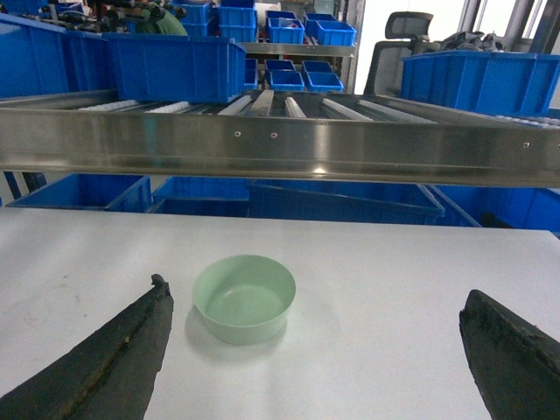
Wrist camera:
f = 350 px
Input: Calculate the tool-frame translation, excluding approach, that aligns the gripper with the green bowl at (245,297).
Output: 67 millimetres to the left and 246 millimetres down
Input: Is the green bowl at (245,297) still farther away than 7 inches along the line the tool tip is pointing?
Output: yes
